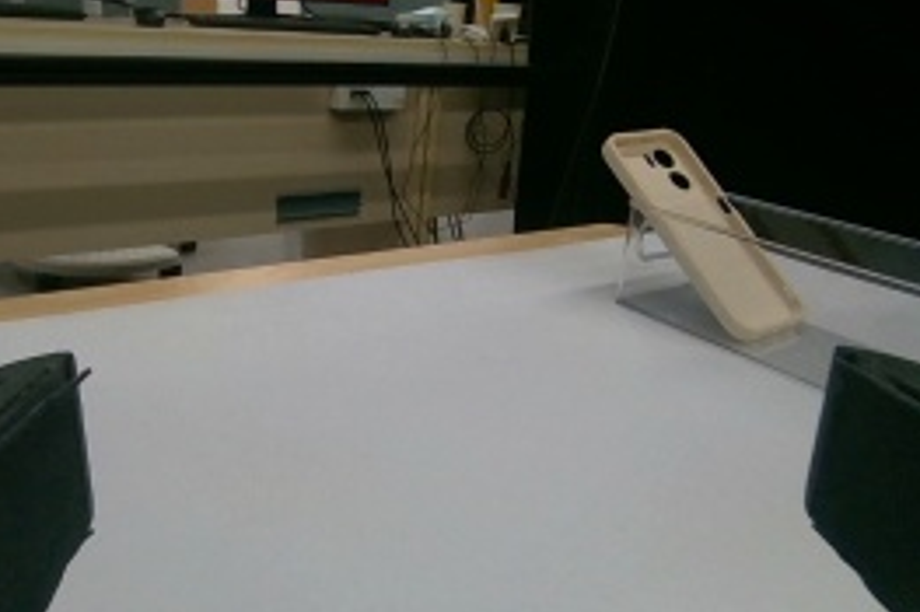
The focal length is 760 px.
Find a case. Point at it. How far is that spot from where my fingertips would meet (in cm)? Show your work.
Where the fingertips would meet: pixel (437, 375), depth ≈ 11.2 cm
Case: pixel (701, 232), depth ≈ 48.5 cm
Forward = object depth - fingertip depth = 48.5 - 11.2 = 37.3 cm
Right of the fingertips ≈ 20.5 cm
Down from the fingertips ≈ -6.9 cm
Distance = √(forward² + right² + down²) = √(37.3² + 20.5² + (-6.9)²) = 43.1 cm
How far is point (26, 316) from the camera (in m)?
0.497
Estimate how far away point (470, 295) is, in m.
0.528
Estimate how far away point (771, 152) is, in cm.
116.8
